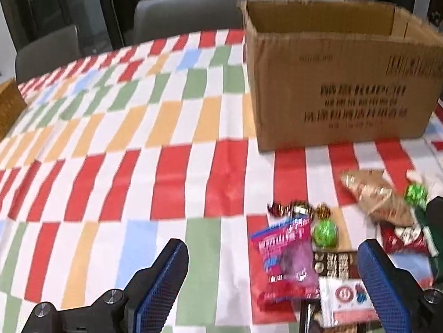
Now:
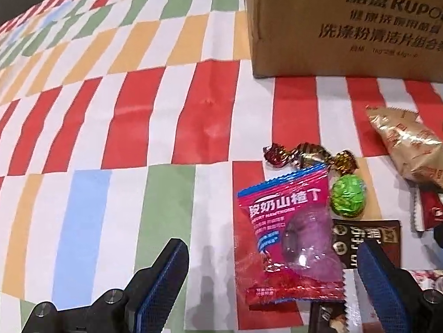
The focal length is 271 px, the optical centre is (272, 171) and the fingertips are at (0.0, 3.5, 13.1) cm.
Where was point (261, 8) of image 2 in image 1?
[261, 103]
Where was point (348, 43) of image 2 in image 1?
[326, 123]
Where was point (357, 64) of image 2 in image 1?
[335, 137]
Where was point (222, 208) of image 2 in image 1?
[240, 246]
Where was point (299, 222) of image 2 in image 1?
[291, 251]
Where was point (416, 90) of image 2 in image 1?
[385, 149]
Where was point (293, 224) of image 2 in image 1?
[287, 252]
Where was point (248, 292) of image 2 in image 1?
[258, 298]
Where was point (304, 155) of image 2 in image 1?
[295, 208]
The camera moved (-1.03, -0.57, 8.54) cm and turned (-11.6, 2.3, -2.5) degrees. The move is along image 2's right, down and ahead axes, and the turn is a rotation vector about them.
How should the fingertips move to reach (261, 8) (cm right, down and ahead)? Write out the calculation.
In image 1: (261, 103)
Lens distortion: too large to triangulate
Depth: about 16.8 cm
Right of the camera: about -0.8 cm
Down from the camera: about -11.7 cm
Offset = (right, down, depth) - fingertips = (-0.8, -11.7, 16.8) - (0.0, 3.5, 13.1) = (-0.8, -15.2, 3.7) cm
Is that point where the fingertips would close? no
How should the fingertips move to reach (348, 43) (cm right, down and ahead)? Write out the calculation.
In image 1: (326, 123)
Lens distortion: too large to triangulate
Depth: about 20.2 cm
Right of the camera: about 6.3 cm
Down from the camera: about -10.7 cm
Offset = (right, down, depth) - fingertips = (6.3, -10.7, 20.2) - (0.0, 3.5, 13.1) = (6.3, -14.2, 7.1) cm
Is that point where the fingertips would close? no
